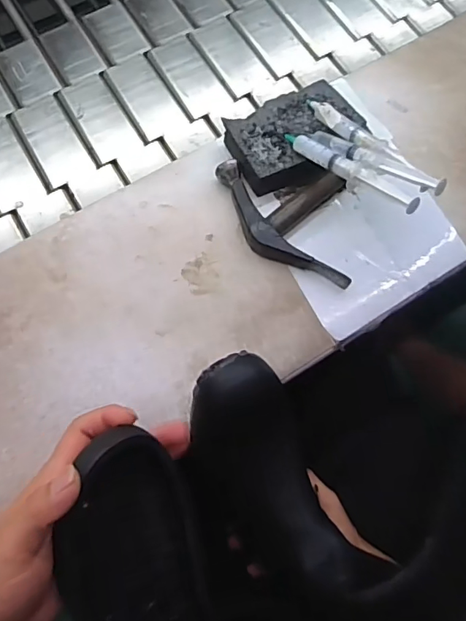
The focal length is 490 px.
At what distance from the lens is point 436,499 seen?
0.446 meters

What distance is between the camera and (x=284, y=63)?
2.076ft

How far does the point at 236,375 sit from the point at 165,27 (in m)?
0.512

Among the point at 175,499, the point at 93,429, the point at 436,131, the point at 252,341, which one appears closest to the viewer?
the point at 93,429

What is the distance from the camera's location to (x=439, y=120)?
544 millimetres

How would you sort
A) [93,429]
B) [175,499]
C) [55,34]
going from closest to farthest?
[93,429]
[175,499]
[55,34]

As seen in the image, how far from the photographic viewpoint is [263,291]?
477mm

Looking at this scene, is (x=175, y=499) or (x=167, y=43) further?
(x=167, y=43)

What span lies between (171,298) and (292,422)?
16.0cm

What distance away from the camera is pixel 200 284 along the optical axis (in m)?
0.479

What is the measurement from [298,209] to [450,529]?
0.317 meters

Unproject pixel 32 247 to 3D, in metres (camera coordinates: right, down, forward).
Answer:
(-0.198, -0.062, 0.476)

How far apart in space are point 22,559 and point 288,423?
8.80 inches

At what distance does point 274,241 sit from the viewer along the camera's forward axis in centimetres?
47.2

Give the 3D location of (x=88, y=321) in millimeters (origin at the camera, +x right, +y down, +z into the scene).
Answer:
(-137, 10, 462)

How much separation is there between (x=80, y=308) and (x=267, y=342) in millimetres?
181

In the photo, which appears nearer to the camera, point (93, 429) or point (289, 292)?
point (93, 429)

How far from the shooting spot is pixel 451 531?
1.441 ft

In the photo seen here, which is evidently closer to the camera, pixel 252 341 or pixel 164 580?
pixel 164 580

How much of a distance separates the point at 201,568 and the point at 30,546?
16.4 cm

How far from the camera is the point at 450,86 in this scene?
1.832 ft

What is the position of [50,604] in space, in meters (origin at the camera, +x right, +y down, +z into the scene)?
(-0.124, 0.200, 0.340)

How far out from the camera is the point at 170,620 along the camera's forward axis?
15.62 inches
